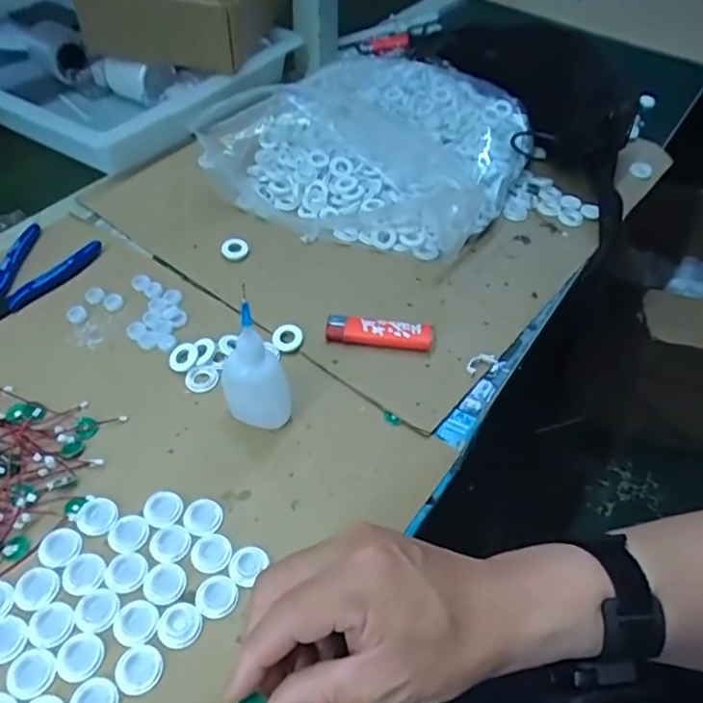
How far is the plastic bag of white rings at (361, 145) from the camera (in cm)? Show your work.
Edges: (195, 132), (509, 190)
True size ≈ 31.8 cm
Size in the image = √((509 - 195)² + (190 - 132)²) = 319 px
Focal length ≈ 590 px
Depth = focal length · true size / size in the image = 590 · 31.8 / 319 = 58.8 cm
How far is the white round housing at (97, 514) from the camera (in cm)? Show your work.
Edges: (75, 517), (118, 517)
True size ≈ 2.6 cm
Size in the image = 118 - 75 = 43 px
Depth = focal length · true size / size in the image = 590 · 2.6 / 43 = 35.7 cm
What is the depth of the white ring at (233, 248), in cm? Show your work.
Edges: (220, 249), (249, 249)
True size ≈ 2.5 cm
Size in the image = 249 - 220 = 29 px
Depth = focal length · true size / size in the image = 590 · 2.5 / 29 = 50.9 cm
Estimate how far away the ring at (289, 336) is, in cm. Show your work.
Edges: (271, 338), (303, 338)
True size ≈ 2.4 cm
Size in the image = 303 - 271 = 32 px
Depth = focal length · true size / size in the image = 590 · 2.4 / 32 = 44.2 cm
